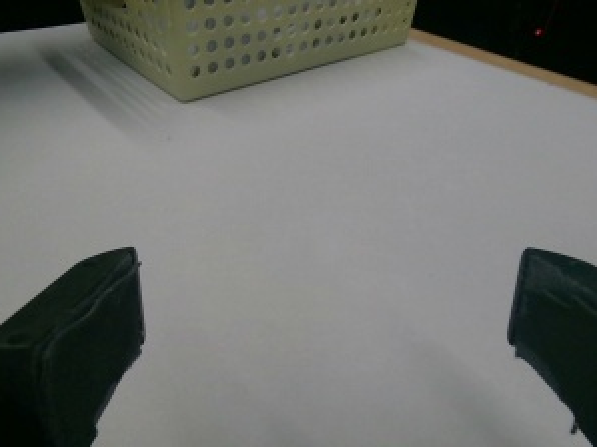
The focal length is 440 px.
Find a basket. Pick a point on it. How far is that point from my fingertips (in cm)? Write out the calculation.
Where the fingertips would meet: pixel (323, 264), depth: about 11.2 cm
Basket: pixel (266, 40), depth: about 34.2 cm
Forward = object depth - fingertip depth = 34.2 - 11.2 = 23.0 cm
Right of the fingertips: about -2.6 cm
Down from the fingertips: about -16.3 cm
Distance = sqrt(forward^2 + right^2 + down^2) = sqrt(23.0^2 + (-2.6)^2 + (-16.3)^2) = 28.3 cm
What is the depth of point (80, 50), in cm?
40.7
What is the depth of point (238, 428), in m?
0.145
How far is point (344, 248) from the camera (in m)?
0.214
